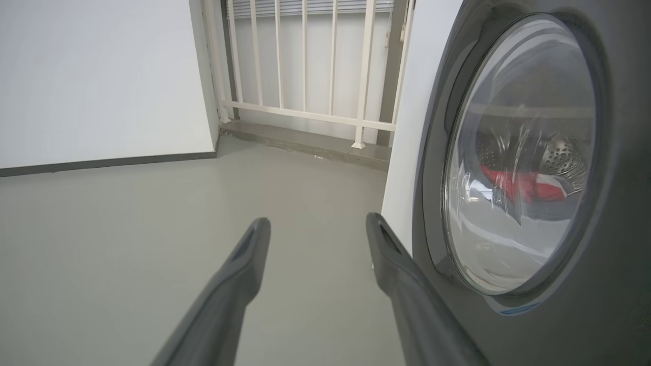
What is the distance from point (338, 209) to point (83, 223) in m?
0.843

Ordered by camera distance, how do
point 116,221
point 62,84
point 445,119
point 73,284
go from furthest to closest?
point 62,84 > point 116,221 > point 73,284 > point 445,119

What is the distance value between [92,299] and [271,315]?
0.412 m

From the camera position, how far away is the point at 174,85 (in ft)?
3.687

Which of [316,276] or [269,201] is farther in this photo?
[269,201]

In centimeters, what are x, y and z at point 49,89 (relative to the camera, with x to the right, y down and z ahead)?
(-115.0, -37.3, 98.4)

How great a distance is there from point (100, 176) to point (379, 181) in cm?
122.6

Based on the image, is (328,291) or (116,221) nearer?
(328,291)

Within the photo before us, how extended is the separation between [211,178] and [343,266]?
27.98 inches

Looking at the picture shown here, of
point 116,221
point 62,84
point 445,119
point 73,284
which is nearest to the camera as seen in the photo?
point 445,119

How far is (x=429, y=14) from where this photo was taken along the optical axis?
0.396 meters

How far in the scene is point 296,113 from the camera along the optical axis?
1.307m

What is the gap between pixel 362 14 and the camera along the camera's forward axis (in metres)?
0.992

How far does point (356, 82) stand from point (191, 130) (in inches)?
32.60

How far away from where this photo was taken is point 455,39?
0.378 m

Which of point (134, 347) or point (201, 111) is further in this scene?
point (201, 111)

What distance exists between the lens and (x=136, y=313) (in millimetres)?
529

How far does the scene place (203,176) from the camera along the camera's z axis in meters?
1.106

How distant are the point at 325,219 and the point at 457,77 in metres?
0.605

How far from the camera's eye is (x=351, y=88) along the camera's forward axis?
1.142 meters

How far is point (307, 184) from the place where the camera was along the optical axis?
1.082 meters

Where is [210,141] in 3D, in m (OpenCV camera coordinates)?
(-0.577, -0.183, 1.275)

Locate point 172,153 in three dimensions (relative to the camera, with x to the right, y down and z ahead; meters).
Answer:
(-0.758, -0.122, 1.243)
